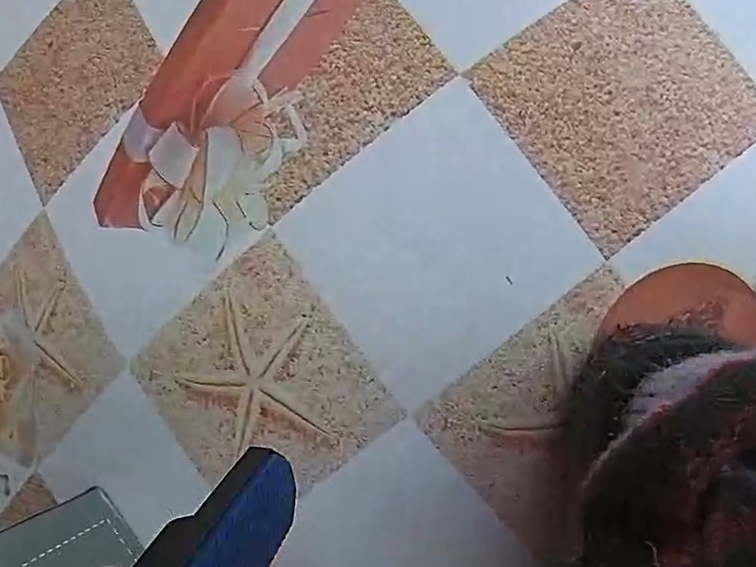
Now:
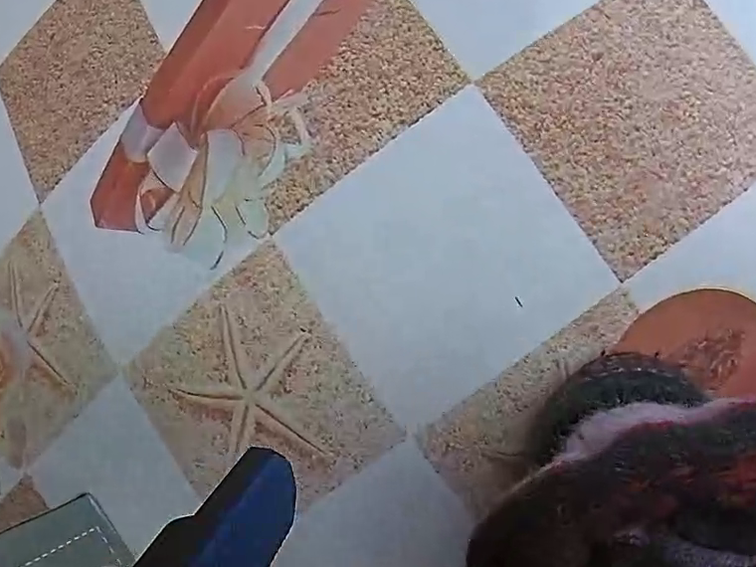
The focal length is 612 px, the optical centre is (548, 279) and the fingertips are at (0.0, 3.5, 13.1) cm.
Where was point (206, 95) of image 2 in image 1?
[204, 95]
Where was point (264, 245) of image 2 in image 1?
[264, 235]
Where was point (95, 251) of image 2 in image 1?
[100, 249]
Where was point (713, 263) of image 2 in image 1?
[694, 238]
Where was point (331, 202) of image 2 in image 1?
[328, 192]
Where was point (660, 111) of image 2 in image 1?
[638, 96]
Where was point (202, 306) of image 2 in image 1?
[206, 297]
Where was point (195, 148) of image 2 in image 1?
[195, 146]
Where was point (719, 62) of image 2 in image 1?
[694, 47]
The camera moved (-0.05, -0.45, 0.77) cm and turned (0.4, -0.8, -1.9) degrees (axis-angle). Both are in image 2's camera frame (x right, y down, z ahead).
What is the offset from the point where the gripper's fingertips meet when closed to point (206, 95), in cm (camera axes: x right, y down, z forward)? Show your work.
Match in image 1: (204, 95)
Lens distortion: noticeable, but triangulation still works here
Corrected for the turn = (204, 95) rotated by (-0.4, 0.8, 1.9) degrees = (222, 90)
Shift in x = 222 - 206 = 16 px
Pixels from centre = 222 - 548 = -326 px
Depth = (focal length × move right - pixels from centre × move ahead) / shift = (612 × (-0.05) - (-326) × 0.77) / 16 = (-30.6 - (-251.02)) / 16 = 220.42 / 16 = 13.8 cm
Right of the camera ≈ -9.0 cm
Down from the camera ≈ -4.8 cm
Offset = (right, down, depth) - fingertips = (-9.0, -4.8, 13.8) - (0.0, 3.5, 13.1) = (-9.0, -8.3, 0.7) cm
If I closed now, would that point be between the fingertips? no
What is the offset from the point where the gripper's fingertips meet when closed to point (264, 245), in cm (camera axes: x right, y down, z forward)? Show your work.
Match in image 1: (264, 235)
Lens distortion: too large to triangulate
Depth by eye ≈ 14.8 cm
Right of the camera ≈ -7.5 cm
Down from the camera ≈ -0.9 cm
Offset = (right, down, depth) - fingertips = (-7.5, -0.9, 14.8) - (0.0, 3.5, 13.1) = (-7.5, -4.4, 1.7) cm
If I closed now, would that point be between the fingertips? no
